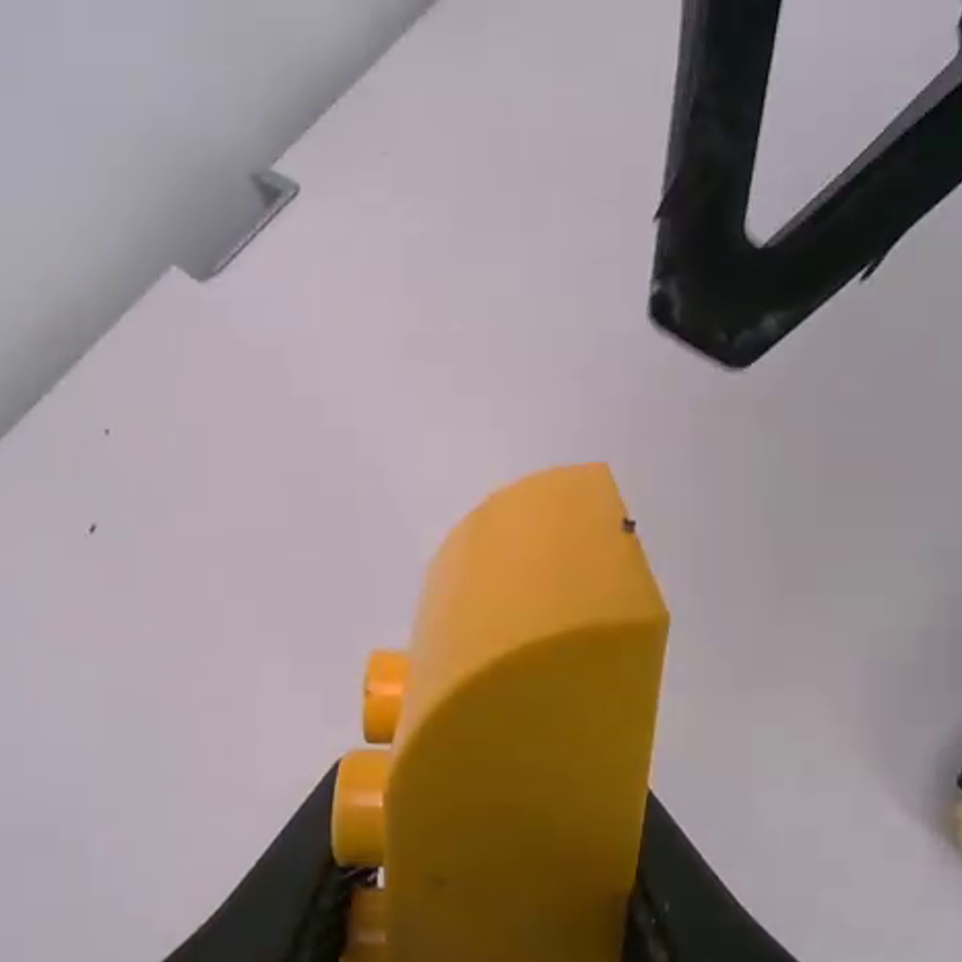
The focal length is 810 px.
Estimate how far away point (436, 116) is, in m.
0.369
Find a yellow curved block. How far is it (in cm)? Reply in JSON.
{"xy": [517, 789], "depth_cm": 6.7}
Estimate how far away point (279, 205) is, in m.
0.378
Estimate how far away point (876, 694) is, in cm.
20.5
